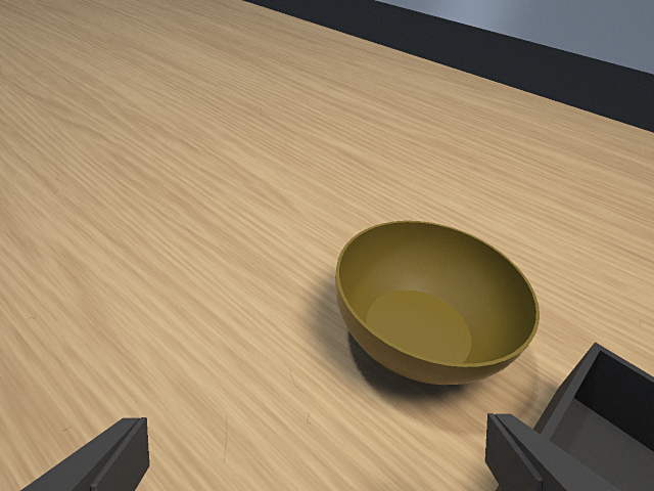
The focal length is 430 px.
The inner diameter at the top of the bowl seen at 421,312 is 8 centimeters.
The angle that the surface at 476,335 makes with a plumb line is 50°.
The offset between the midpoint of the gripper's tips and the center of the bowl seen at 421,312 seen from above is 9 centimeters.
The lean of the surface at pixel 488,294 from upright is 32°.
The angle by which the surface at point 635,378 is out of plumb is 1°.
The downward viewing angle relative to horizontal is 40°.
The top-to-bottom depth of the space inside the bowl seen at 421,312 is 3 centimeters.
